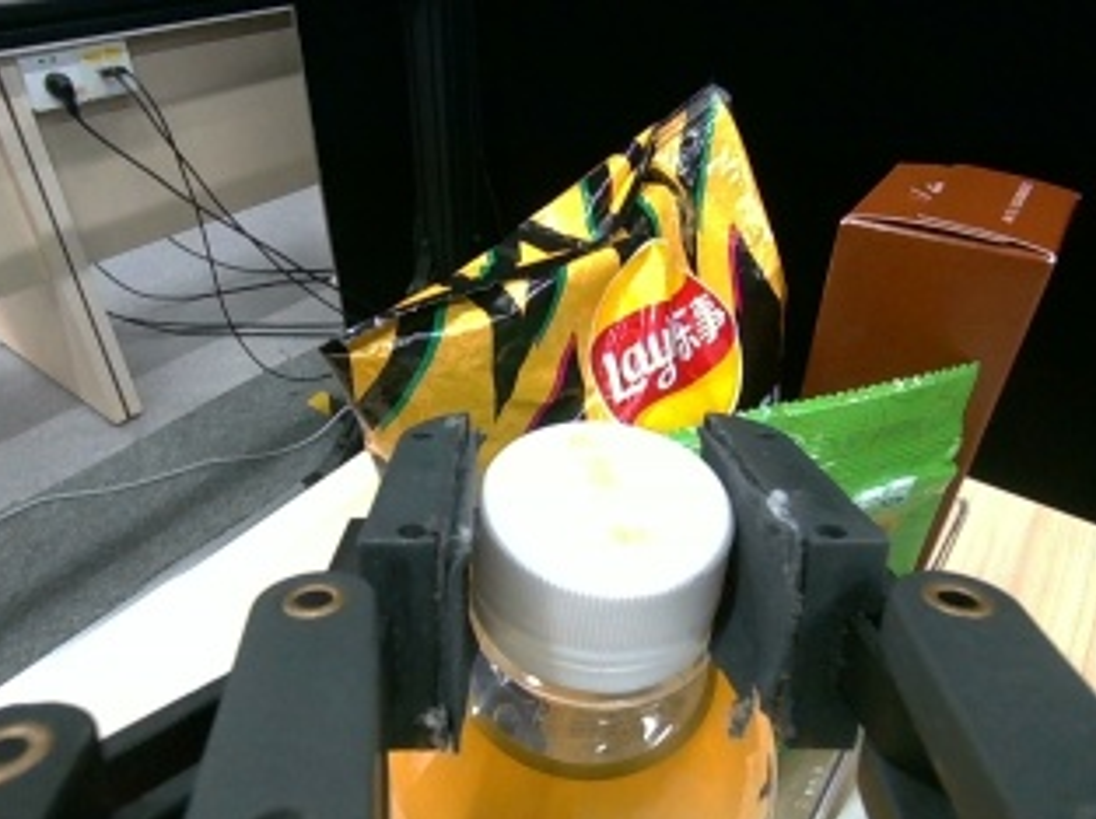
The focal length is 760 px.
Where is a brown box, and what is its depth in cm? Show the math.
Location: (950, 236)
Opposite edges: (828, 282), (1012, 359)
Size in the image = √((1012 - 828)² + (359 - 282)²) = 199 px
True size ≈ 4.9 cm
Distance = focal length · true size / size in the image = 760 · 4.9 / 199 = 18.7 cm
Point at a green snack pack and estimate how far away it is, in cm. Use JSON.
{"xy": [877, 432], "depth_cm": 19.2}
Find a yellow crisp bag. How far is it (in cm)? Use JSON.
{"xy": [611, 320], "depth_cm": 20.2}
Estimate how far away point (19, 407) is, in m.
1.570
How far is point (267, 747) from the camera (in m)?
0.052
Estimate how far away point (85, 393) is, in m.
1.539
